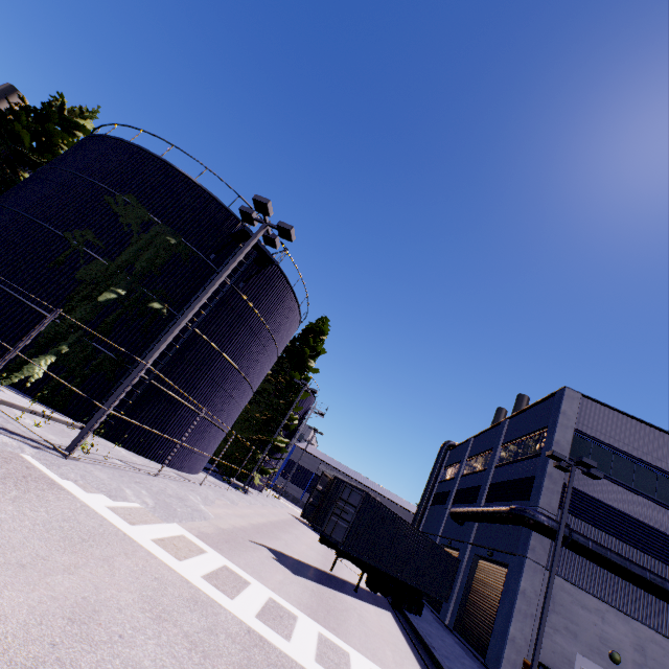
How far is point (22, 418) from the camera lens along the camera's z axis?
1010 centimetres

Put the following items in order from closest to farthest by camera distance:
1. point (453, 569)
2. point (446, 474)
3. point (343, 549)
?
point (343, 549) < point (453, 569) < point (446, 474)

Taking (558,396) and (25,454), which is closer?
(25,454)

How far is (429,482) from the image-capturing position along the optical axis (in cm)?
3934

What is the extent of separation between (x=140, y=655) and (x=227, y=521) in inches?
426

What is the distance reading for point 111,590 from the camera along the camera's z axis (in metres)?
4.89

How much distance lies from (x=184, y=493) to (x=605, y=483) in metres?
21.5

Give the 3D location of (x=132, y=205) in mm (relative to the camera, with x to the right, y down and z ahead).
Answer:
(-9684, -6181, 16016)

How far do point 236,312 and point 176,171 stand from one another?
7743mm

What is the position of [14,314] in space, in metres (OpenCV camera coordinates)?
(-12.73, -0.81, 13.29)

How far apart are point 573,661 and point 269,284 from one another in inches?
918

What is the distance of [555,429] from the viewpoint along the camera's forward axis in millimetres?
19500

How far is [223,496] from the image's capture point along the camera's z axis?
62.2ft

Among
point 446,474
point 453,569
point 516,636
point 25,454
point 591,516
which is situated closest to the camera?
point 25,454

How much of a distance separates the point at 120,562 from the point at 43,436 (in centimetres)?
616

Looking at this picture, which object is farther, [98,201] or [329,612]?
[98,201]

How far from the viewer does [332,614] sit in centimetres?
1012

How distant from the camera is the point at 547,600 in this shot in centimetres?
1432

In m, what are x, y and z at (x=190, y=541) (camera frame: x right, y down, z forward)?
(-3.80, 5.49, 8.84)

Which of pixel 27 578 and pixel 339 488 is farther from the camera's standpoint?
pixel 339 488

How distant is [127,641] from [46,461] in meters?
6.04

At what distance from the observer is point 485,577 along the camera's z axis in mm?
20469

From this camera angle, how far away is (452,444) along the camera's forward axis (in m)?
41.2
